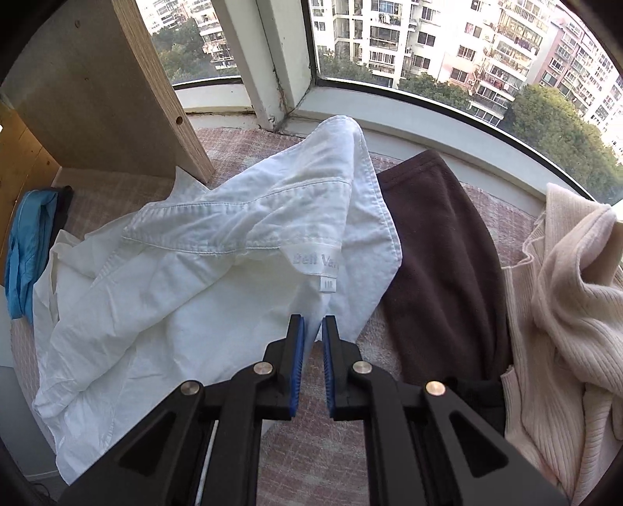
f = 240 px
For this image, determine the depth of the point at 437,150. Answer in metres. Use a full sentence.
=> The distance from the camera to the point at 437,150 is 0.196 metres.
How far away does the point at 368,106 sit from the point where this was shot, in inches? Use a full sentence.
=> The range from the camera to the point at 368,106 is 7.9 inches.
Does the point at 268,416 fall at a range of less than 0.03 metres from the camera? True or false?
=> false
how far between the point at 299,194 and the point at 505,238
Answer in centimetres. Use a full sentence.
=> The distance from the point at 299,194 to the point at 505,238 is 19.4 centimetres.
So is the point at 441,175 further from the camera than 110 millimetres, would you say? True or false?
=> true
